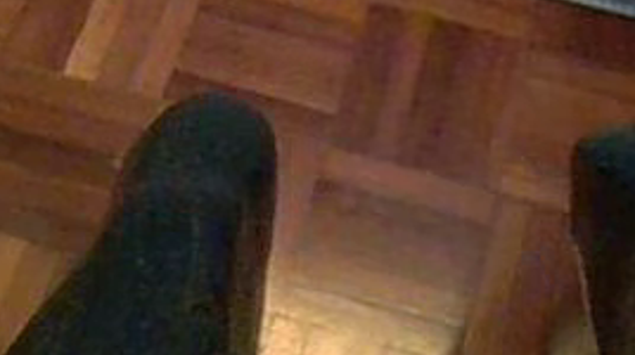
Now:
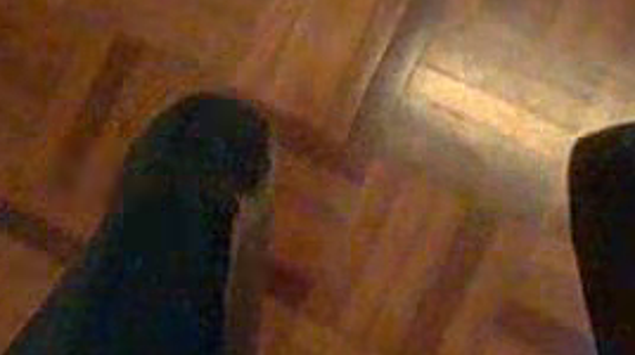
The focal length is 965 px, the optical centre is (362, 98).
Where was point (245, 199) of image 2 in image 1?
on the gripper
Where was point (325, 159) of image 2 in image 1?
out of view
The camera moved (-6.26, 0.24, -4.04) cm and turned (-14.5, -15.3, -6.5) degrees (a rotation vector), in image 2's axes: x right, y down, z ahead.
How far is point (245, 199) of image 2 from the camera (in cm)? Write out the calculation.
Same point in image 1: it moves with the camera, so can't triangulate
Depth ≈ 8.2 cm
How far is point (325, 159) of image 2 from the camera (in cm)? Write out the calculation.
Same point in image 1: out of view, so can't triangulate
Depth ≈ 66.7 cm
